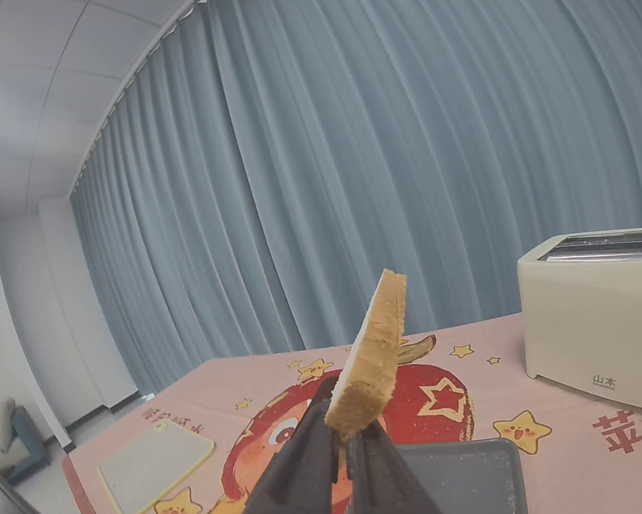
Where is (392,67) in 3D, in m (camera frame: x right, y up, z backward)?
(0.258, 0.738, -0.834)

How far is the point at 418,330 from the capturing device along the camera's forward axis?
986 mm

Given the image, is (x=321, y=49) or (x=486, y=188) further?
(x=321, y=49)

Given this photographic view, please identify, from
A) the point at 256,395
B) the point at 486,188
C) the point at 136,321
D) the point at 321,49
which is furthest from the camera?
the point at 136,321

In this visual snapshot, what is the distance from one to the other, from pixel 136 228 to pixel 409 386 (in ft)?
7.41

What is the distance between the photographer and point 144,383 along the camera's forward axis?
101.73 inches

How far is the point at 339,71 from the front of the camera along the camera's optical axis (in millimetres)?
930

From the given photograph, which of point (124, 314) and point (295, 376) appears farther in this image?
point (124, 314)

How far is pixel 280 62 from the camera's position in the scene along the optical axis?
3.406 feet

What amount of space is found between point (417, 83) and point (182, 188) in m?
1.41

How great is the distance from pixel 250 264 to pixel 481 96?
4.122 ft

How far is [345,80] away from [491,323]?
3.331ft

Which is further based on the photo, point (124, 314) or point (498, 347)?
point (124, 314)

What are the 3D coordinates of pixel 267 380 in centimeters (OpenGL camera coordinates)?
(-12.7, -28.0, -54.1)

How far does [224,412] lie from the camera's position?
45.2 centimetres

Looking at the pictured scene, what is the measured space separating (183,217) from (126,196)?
876mm

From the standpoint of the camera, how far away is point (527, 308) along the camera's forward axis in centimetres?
23.1

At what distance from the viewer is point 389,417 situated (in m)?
0.29

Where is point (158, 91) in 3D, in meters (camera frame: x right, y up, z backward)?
(-1.168, 1.179, -1.481)

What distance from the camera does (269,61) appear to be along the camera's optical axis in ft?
3.50

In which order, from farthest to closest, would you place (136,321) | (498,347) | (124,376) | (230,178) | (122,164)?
(124,376), (136,321), (122,164), (230,178), (498,347)

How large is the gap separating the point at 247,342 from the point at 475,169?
57.72 inches

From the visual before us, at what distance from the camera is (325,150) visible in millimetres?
1019
